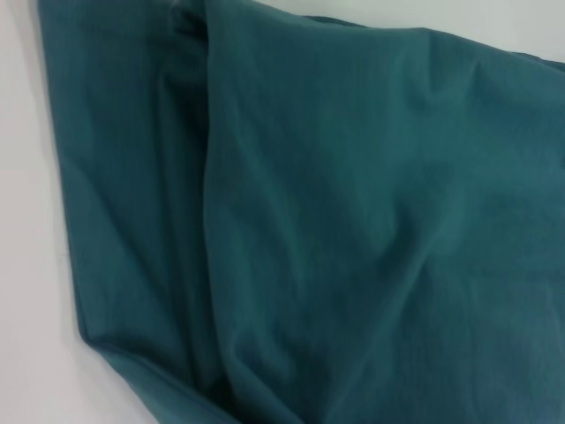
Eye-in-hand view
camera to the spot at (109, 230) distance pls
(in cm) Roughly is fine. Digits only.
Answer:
20
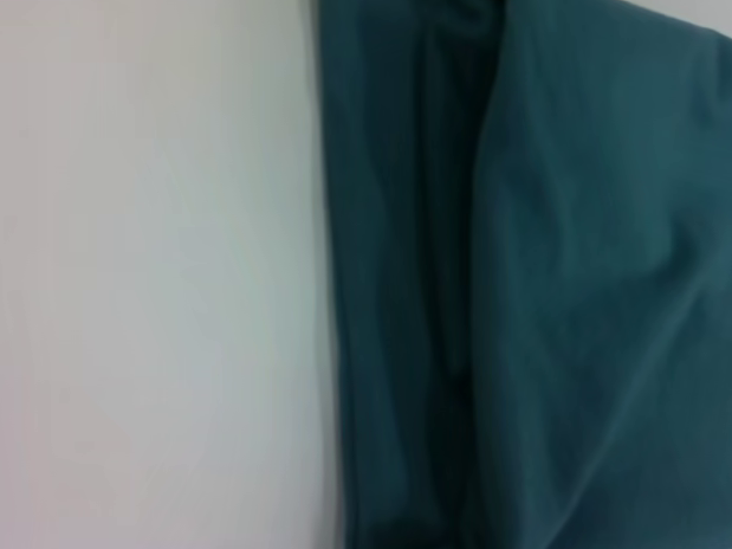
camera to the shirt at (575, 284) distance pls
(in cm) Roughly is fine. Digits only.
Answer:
26
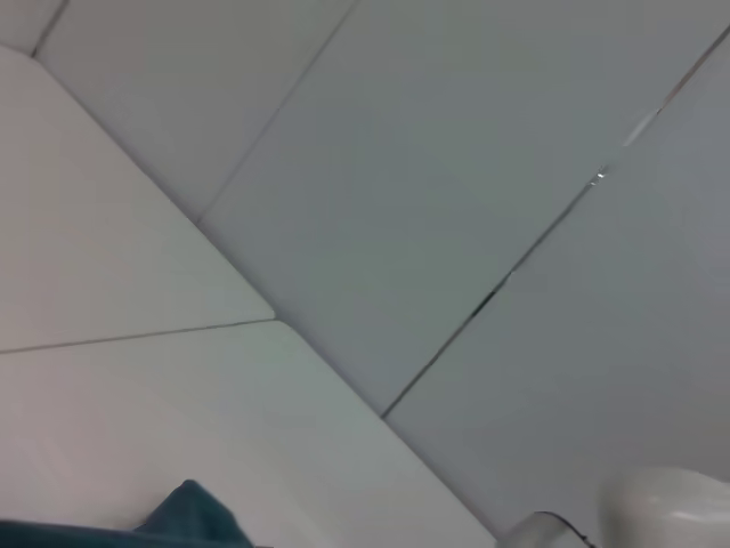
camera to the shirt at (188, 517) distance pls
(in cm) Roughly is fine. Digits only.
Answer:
47
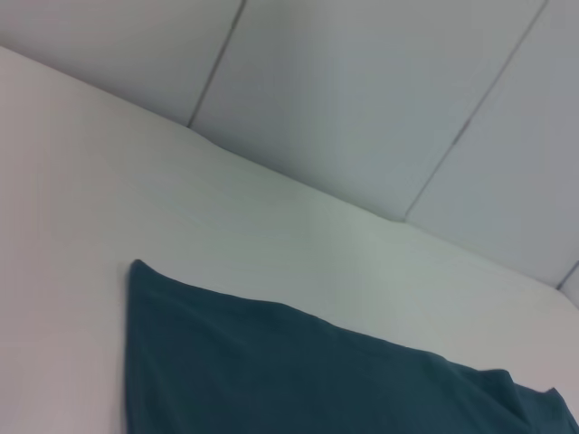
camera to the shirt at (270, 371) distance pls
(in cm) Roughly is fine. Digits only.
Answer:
42
